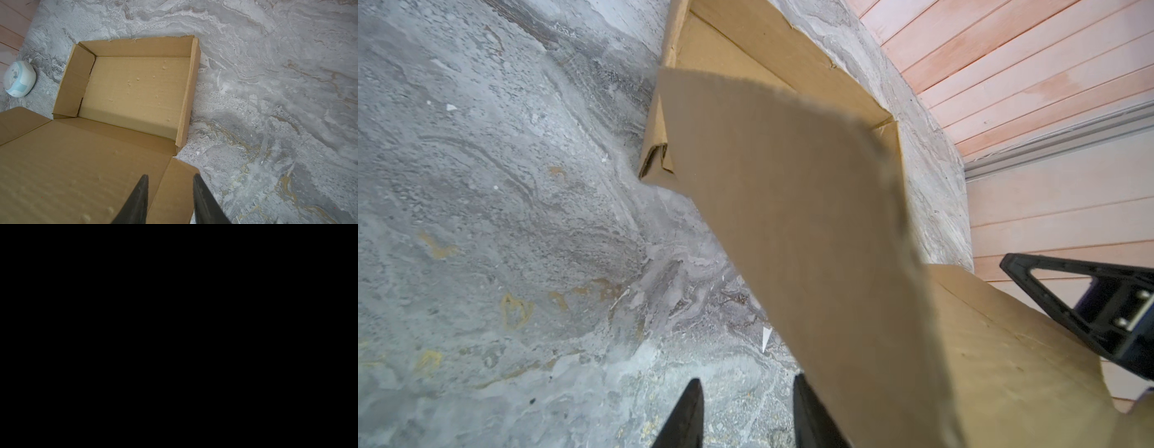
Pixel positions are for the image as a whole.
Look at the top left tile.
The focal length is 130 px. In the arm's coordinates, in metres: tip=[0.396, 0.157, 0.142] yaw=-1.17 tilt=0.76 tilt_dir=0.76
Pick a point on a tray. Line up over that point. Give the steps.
Tray: pixel (135, 89)
Where the gripper would land: (193, 158)
Offset right in the picture ≈ -0.114 m
Offset up in the picture ≈ 0.129 m
Picture right, in the arm's axes = (cos(yaw), sin(yaw)) = (cos(-1.17), sin(-1.17)) = (0.390, -0.921)
Picture up, in the arm's axes = (-sin(yaw), cos(yaw)) = (0.921, 0.390)
Move = offset right · picture right + offset up · picture up = -0.114 · (0.390, -0.921) + 0.129 · (0.921, 0.390) = (0.074, 0.155) m
Target = tip + move = (0.396, 0.157) + (0.074, 0.155) = (0.470, 0.312) m
Distance to move = √(0.074² + 0.155²) = 0.172 m
Already lined up (within 0.02 m)? 0.172 ≥ 0.02, so no
